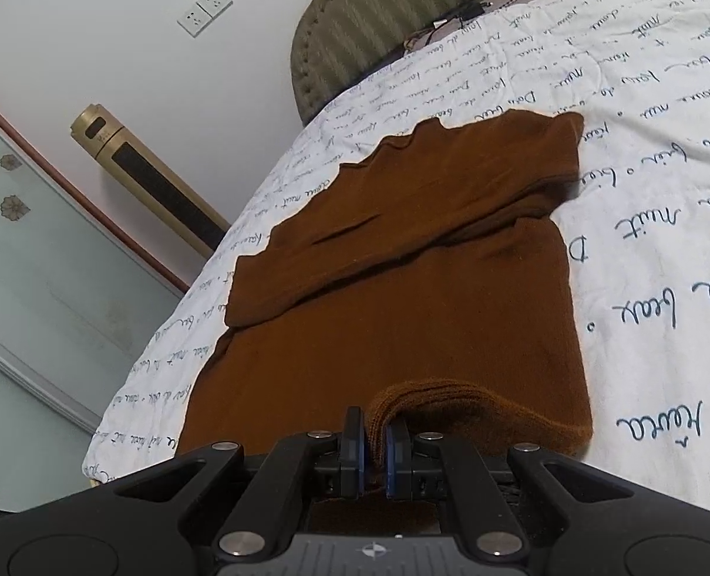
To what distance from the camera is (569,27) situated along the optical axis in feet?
1.583

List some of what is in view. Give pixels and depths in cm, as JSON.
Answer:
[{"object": "double wall socket", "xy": [205, 12], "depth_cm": 118.4}, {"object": "white quilt", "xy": [701, 250], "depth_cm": 18.8}, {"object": "gold tower appliance", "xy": [143, 179], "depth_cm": 117.5}]

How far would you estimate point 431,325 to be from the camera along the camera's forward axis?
296 mm

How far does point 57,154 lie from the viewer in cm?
127.6

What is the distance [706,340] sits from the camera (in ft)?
0.519

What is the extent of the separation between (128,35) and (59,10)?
322 millimetres

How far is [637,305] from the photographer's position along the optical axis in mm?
200

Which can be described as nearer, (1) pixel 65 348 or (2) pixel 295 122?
(1) pixel 65 348

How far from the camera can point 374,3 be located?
4.024 feet

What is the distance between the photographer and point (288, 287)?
47.4 centimetres

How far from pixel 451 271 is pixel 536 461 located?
0.813 ft

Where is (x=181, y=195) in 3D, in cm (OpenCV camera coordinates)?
(-52.6, -28.4, 123.8)

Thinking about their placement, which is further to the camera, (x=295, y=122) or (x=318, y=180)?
(x=295, y=122)

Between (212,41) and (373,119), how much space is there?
0.918 meters

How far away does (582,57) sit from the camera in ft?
1.363

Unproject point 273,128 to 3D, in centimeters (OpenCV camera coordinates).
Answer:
(-27.9, -54.7, 141.6)

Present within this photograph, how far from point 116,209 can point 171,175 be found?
37.0cm

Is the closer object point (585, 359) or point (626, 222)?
point (585, 359)
